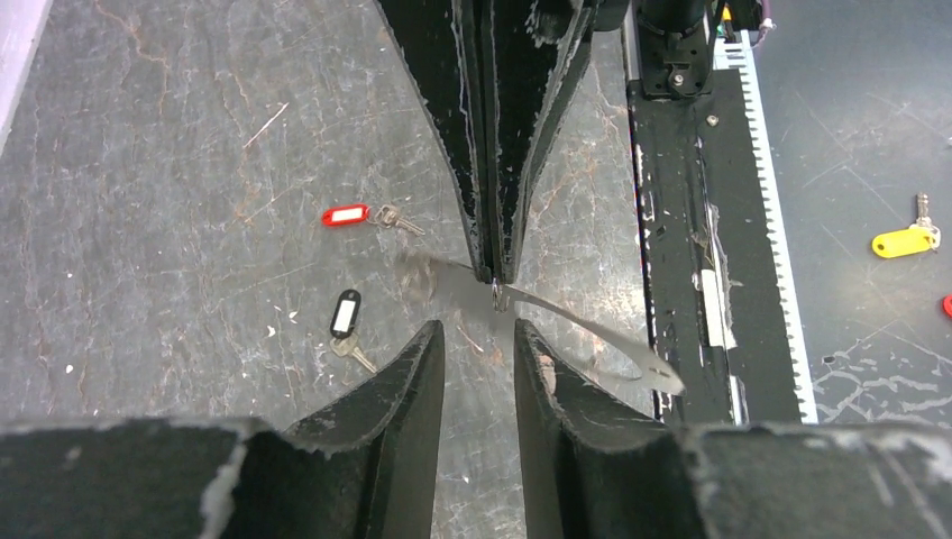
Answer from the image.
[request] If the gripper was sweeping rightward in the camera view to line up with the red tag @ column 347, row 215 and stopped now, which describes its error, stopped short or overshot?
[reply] overshot
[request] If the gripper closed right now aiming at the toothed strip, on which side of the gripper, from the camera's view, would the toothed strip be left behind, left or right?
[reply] right
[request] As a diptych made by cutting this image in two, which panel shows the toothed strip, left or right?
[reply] right
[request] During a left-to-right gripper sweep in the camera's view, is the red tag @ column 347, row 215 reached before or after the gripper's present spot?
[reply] before
